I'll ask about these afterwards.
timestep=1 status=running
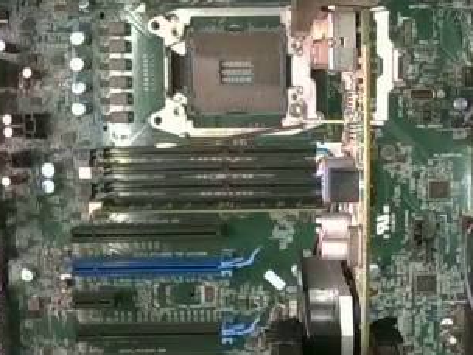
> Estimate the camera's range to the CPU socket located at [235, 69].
36.3 cm
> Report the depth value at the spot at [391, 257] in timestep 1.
37.0 cm
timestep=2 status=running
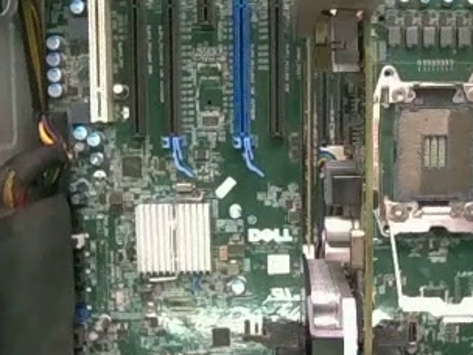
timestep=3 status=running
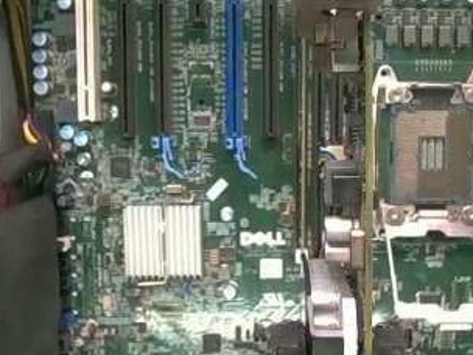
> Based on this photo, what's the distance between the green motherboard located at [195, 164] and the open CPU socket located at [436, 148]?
14.2 cm
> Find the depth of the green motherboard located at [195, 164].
36.1 cm
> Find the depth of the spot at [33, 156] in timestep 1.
38.1 cm
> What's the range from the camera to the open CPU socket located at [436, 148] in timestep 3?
35.1 cm
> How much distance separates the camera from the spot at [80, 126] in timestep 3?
36.0 cm
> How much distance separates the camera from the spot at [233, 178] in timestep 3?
36.1 cm
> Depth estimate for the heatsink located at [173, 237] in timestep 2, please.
37.0 cm
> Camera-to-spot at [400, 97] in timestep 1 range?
35.8 cm
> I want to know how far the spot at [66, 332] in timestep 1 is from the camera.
39.2 cm
